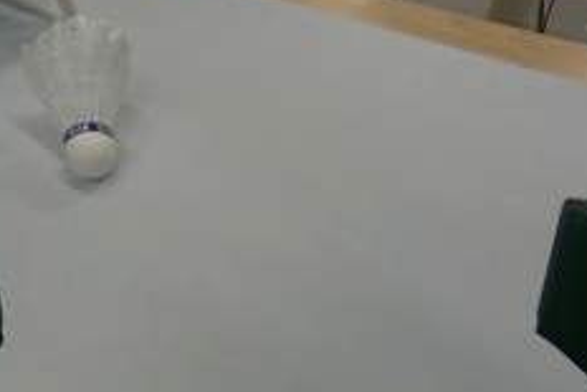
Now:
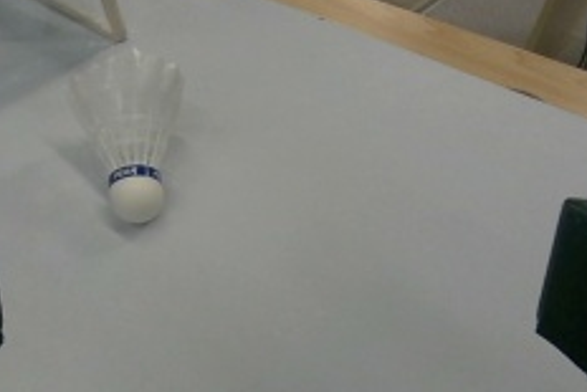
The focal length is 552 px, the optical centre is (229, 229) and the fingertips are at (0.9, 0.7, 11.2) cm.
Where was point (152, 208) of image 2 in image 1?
[106, 163]
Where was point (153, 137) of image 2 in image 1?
[103, 97]
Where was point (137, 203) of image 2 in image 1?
[91, 158]
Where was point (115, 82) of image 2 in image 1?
[62, 48]
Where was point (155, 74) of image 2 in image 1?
[101, 39]
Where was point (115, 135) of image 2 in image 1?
[66, 97]
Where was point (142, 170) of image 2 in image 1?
[94, 127]
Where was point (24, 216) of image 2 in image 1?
out of view
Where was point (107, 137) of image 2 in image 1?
[60, 100]
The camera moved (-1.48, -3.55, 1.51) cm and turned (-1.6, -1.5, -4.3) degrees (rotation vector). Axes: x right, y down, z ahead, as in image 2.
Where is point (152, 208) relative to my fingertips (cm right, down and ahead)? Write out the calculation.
Match in image 1: (106, 163)
Lens distortion: small
Corrected for the turn = (106, 163) rotated by (1.6, 1.5, 4.3) degrees = (126, 139)
Shift in y = 139 - 208 = -69 px
Pixels from centre = 139 - 229 = -90 px
Depth = (focal length · move down - pixels from centre · move ahead) / shift = (552 · (-3.55) - (-90) · 1.51) / (-69) = (-1959.6 - (-135.9)) / (-69) = -1823.7 / (-69) = 26.4 cm
Right of the camera = (x - centre x) · depth / focal length = (152 - 229) · 26.4 / 552 = -3.7 cm
Down from the camera = (y - centre y) · depth / focal length = (208 - 229) · 26.4 / 552 = -1.0 cm
Offset = (right, down, depth) - fingertips = (-3.7, -1.0, 26.4) - (0.9, 0.7, 11.2) = (-4.6, -1.7, 15.2) cm
Would closing now pinch that exact spot? no
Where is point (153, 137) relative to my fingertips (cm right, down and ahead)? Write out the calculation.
Match in image 1: (103, 97)
Lens distortion: small
Corrected for the turn = (103, 97) rotated by (1.6, 1.5, 4.3) degrees = (128, 73)
Shift in y = 73 - 137 = -64 px
Pixels from centre = 73 - 229 = -156 px
Depth = (focal length · move down - pixels from centre · move ahead) / shift = (552 · (-3.55) - (-156) · 1.51) / (-64) = (-1959.6 - (-235.56)) / (-64) = -1724.04 / (-64) = 26.9 cm
Right of the camera = (x - centre x) · depth / focal length = (153 - 229) · 26.9 / 552 = -3.7 cm
Down from the camera = (y - centre y) · depth / focal length = (137 - 229) · 26.9 / 552 = -4.5 cm
Offset = (right, down, depth) - fingertips = (-3.7, -4.5, 26.9) - (0.9, 0.7, 11.2) = (-4.6, -5.2, 15.7) cm
Would closing now pinch that exact spot? no
